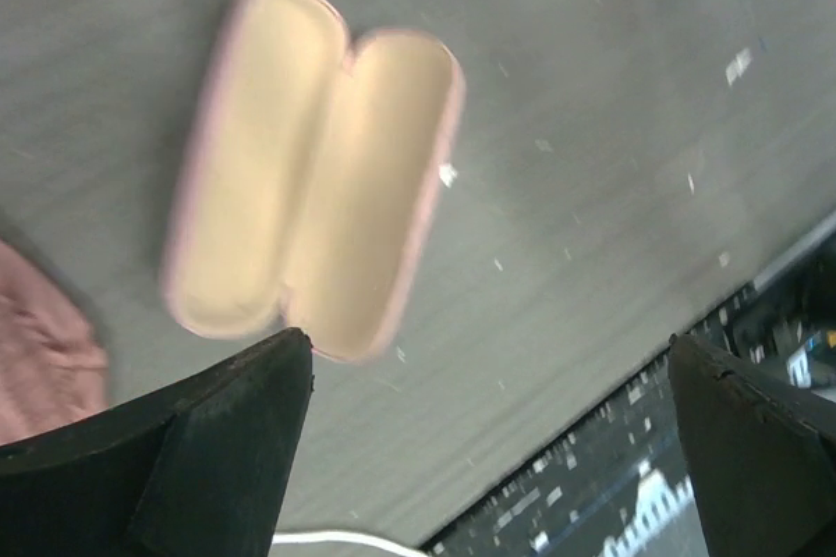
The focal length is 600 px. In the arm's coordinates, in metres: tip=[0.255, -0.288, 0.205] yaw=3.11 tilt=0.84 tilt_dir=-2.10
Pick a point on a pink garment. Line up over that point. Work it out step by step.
Pink garment: pixel (4, 351)
Spot straight below the gripper: (333, 261)
Gap right in the picture ≈ -0.127 m
Gap up in the picture ≈ -0.023 m
Picture right, in the arm's axes = (cos(yaw), sin(yaw)) = (cos(3.11), sin(3.11)) = (-1.000, 0.032)
Picture up, in the arm's axes = (-sin(yaw), cos(yaw)) = (-0.032, -1.000)
Move = gap right × picture right + gap up × picture up = -0.127 × (-1.000, 0.032) + (-0.023) × (-0.032, -1.000) = (0.128, 0.019) m
Target = tip + move = (0.255, -0.288) + (0.128, 0.019) = (0.383, -0.269) m
Length of the move = √(0.128² + 0.019²) = 0.129 m
Lined up before moving (within 0.02 m)? 0.129 ≥ 0.02, so no
